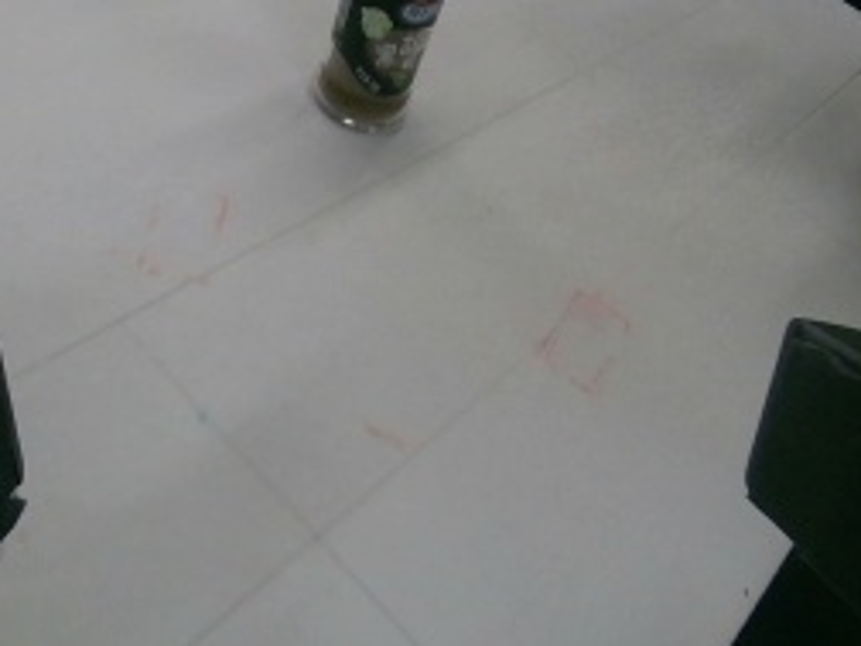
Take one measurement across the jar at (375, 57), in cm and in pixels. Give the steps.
Actual size ≈ 3.5 cm
Opposite edges: (333, 43), (417, 71)
Size in pixels = √((417 − 333)² + (71 − 43)²) = 89 px
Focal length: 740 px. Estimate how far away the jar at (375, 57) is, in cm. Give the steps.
Distance = focal length × actual size ÷ size in pixels = 740 × 3.5 ÷ 89 = 29.1 cm
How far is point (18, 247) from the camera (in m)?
0.238
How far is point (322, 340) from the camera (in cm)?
24.8
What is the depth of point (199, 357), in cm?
23.2
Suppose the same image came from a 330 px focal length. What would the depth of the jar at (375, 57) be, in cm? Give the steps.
Distance = focal length × actual size ÷ size in pixels = 330 × 3.5 ÷ 89 = 13.0 cm
